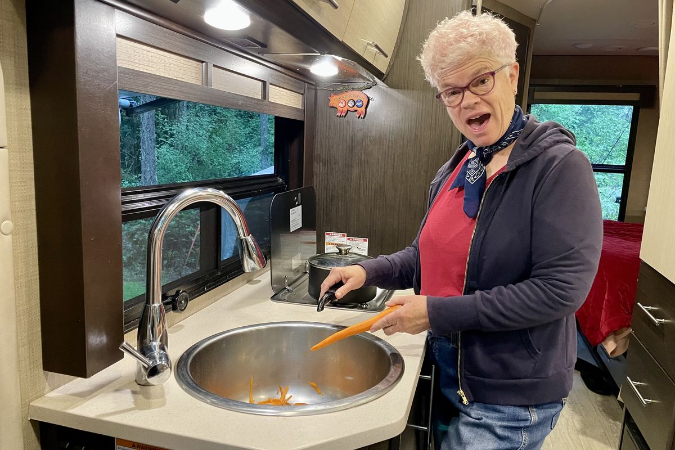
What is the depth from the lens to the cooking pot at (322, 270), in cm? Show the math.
Edges: (308, 287), (376, 287)
Physical size across the line of sight: about 23.8 cm
Size in the image = 376 - 308 = 68 px
Focal length: about 500 px
Distance = focal length * physical size / size in the image = 500 * 23.8 / 68 = 175.0 cm
